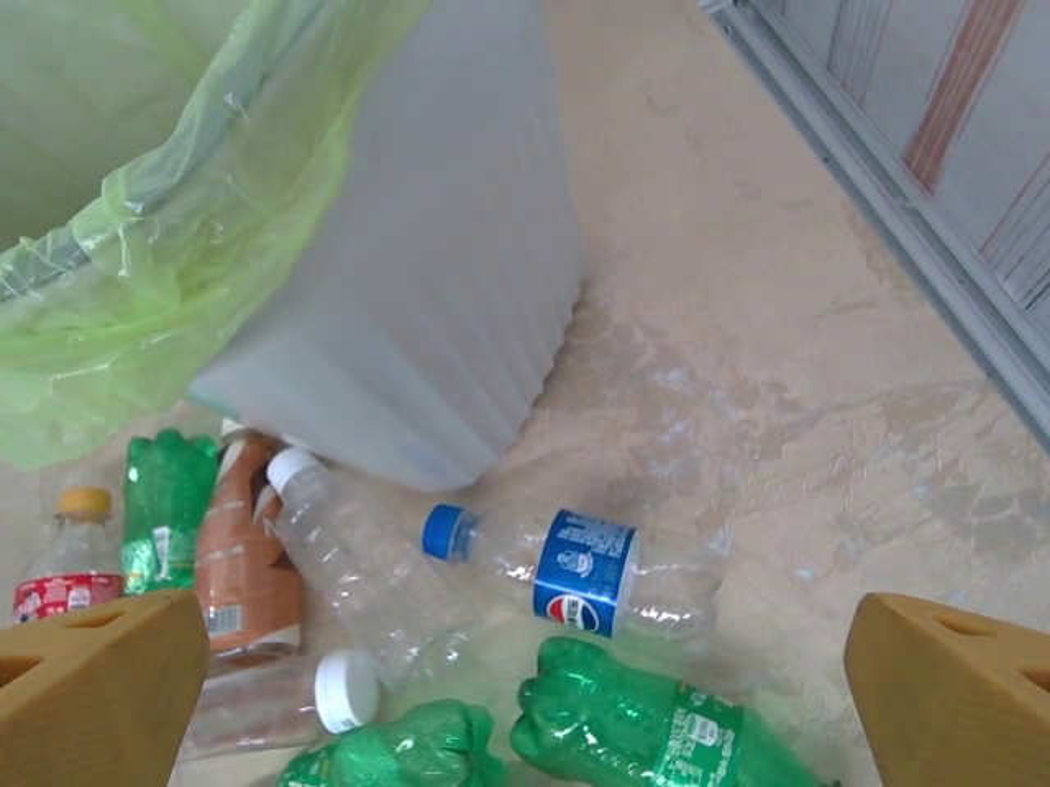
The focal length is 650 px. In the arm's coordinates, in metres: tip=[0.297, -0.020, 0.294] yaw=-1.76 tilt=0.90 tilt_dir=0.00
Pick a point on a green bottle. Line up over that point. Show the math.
Green bottle: at (657, 730)
Spot straight below the gripper: (649, 656)
Error right in the image: about 0.002 m
Error up in the image: about -0.031 m
Image right, in the arm's axes = (cos(yaw), sin(yaw)) = (cos(-1.76), sin(-1.76)) = (-0.188, -0.982)
Image up, in the arm's axes = (-sin(yaw), cos(yaw)) = (0.982, -0.188)
Move = error right * image right + error up * image up = 0.002 * (-0.188, -0.982) + (-0.031) * (0.982, -0.188) = (-0.031, 0.004) m
Goal = tip + move = (0.297, -0.020) + (-0.031, 0.004) = (0.266, -0.016) m
Distance to move = sqrt((-0.031)^2 + 0.004^2) = 0.031 m
Lined up before the move (within 0.02 m)? 0.031 >= 0.02, so no
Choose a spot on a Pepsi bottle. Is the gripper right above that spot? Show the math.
Pepsi bottle: at (591, 571)
Spot straight below the gripper: (649, 656)
Error right in the image: about -0.025 m
Error up in the image: about 0.038 m
Image right, in the arm's axes = (cos(yaw), sin(yaw)) = (cos(-1.76), sin(-1.76)) = (-0.188, -0.982)
Image up, in the arm's axes = (-sin(yaw), cos(yaw)) = (0.982, -0.188)
Move = error right * image right + error up * image up = -0.025 * (-0.188, -0.982) + 0.038 * (0.982, -0.188) = (0.042, 0.017) m
Goal = tip + move = (0.297, -0.020) + (0.042, 0.017) = (0.339, -0.003) m
Distance to move = sqrt(0.042^2 + 0.017^2) = 0.045 m
Lined up (within 0.02 m)? 0.045 >= 0.02, so no
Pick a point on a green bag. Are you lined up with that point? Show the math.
Green bag: at (148, 279)
Spot straight below the gripper: (649, 656)
Error right in the image: about -0.072 m
Error up in the image: about 0.063 m
Image right, in the arm's axes = (cos(yaw), sin(yaw)) = (cos(-1.76), sin(-1.76)) = (-0.188, -0.982)
Image up, in the arm's axes = (-sin(yaw), cos(yaw)) = (0.982, -0.188)
Move = error right * image right + error up * image up = -0.072 * (-0.188, -0.982) + 0.063 * (0.982, -0.188) = (0.075, 0.059) m
Goal = tip + move = (0.297, -0.020) + (0.075, 0.059) = (0.372, 0.039) m
Distance to move = sqrt(0.075^2 + 0.059^2) = 0.095 m
Lined up (within 0.02 m)? 0.095 >= 0.02, so no
